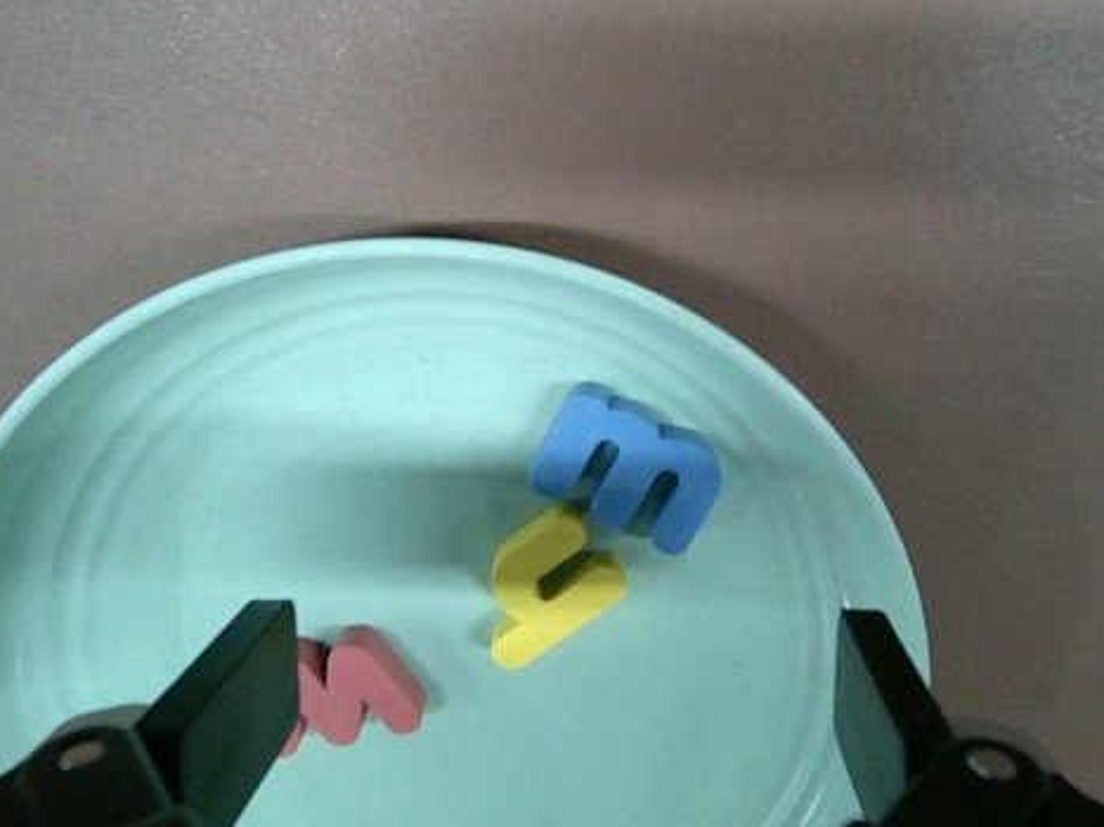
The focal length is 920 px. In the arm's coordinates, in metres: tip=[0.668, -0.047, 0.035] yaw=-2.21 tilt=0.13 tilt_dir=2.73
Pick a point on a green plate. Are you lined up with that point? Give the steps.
Green plate: pixel (306, 426)
Going straight down, the gripper lands at: (573, 574)
Gap right in the picture ≈ -0.054 m
Gap up in the picture ≈ 0.033 m
Picture right, in the arm's axes = (cos(yaw), sin(yaw)) = (cos(-2.21), sin(-2.21)) = (-0.597, -0.803)
Picture up, in the arm's axes = (-sin(yaw), cos(yaw)) = (0.803, -0.597)
Move = gap right × picture right + gap up × picture up = -0.054 × (-0.597, -0.803) + 0.033 × (0.803, -0.597) = (0.059, 0.024) m
Target = tip + move = (0.668, -0.047) + (0.059, 0.024) = (0.727, -0.023) m
Length of the move = √(0.059² + 0.024²) = 0.064 m
Lined up (within 0.02 m)? 0.064 ≥ 0.02, so no
